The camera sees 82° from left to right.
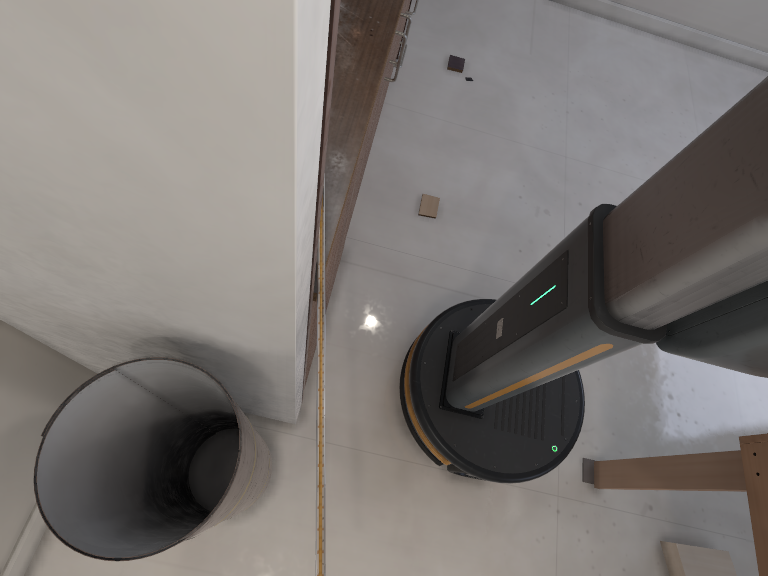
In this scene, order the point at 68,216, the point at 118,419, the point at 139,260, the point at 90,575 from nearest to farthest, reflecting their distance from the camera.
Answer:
the point at 68,216 → the point at 139,260 → the point at 118,419 → the point at 90,575

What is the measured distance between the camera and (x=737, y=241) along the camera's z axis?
480 mm

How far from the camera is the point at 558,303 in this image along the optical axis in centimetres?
79.0

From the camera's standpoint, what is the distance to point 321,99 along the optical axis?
309 mm

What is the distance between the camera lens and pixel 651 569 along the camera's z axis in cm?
152.3

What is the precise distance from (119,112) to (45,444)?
0.537 m

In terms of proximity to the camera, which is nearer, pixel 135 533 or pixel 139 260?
pixel 139 260

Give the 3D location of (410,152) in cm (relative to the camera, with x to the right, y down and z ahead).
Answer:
(12.5, -63.9, 207.8)

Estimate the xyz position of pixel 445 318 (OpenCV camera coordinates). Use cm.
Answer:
(20.6, 10.2, 147.6)

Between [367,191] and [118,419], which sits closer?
[118,419]

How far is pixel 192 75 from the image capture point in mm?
232

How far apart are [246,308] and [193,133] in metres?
0.301

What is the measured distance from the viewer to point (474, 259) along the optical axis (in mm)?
1902

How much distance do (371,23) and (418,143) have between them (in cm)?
116.7

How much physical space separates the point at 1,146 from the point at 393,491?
142.4 cm

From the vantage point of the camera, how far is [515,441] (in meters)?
1.351

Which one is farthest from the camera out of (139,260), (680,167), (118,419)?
(118,419)

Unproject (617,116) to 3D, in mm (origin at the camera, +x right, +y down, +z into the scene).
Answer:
(1299, -954, 2454)

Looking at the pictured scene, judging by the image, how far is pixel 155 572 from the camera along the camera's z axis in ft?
4.176

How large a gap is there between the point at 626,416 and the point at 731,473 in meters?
0.641

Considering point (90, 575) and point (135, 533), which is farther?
point (90, 575)

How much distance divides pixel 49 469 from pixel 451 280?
1468 mm

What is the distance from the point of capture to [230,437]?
145.0cm
